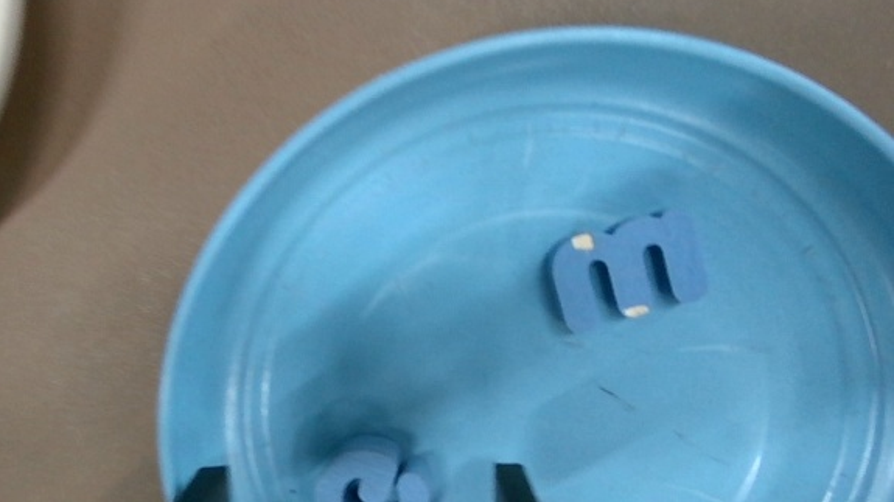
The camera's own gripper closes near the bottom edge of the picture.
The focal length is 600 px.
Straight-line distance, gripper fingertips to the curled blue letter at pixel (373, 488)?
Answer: About 4 millimetres from the curled blue letter at pixel (373, 488).
